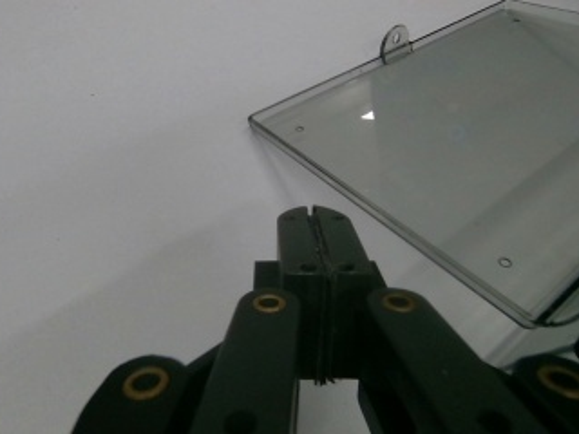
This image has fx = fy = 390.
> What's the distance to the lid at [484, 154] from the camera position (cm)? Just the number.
17
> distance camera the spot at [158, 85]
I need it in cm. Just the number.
17
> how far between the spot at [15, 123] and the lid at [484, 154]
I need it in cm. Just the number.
19
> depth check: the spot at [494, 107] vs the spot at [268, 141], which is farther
spot at [494, 107]
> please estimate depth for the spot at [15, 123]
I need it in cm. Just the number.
15
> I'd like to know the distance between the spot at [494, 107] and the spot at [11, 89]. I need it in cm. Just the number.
22
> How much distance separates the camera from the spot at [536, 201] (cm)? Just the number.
16
